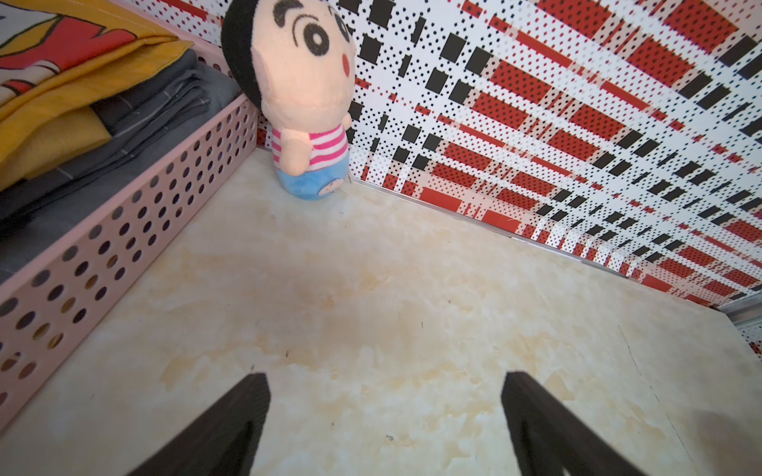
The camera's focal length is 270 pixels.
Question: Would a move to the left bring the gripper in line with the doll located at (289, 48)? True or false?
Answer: True.

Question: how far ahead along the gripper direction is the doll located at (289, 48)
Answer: Around 166 mm.

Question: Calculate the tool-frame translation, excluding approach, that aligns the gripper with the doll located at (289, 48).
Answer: 67 mm left, then 114 mm up.

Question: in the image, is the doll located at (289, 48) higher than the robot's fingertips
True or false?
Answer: True.

